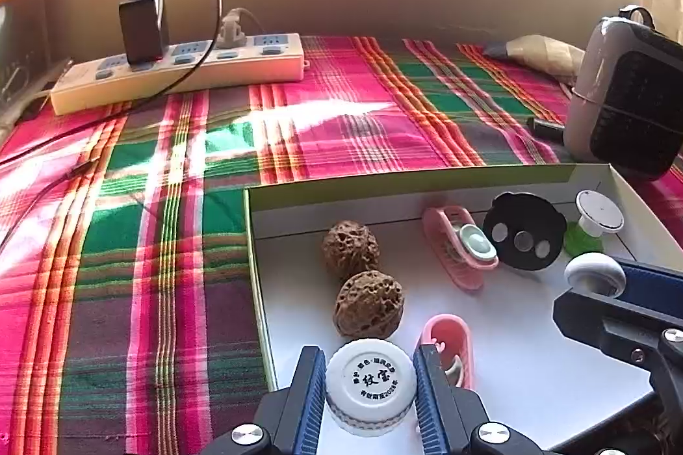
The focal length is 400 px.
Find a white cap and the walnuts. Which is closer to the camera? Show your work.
White cap: at (369, 386), depth ≈ 10.7 cm
Walnuts: at (369, 301), depth ≈ 15.3 cm
Comparison: 10.7 < 15.3
Closer to the camera: white cap
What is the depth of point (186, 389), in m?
0.15
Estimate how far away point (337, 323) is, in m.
0.16
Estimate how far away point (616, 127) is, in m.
0.26
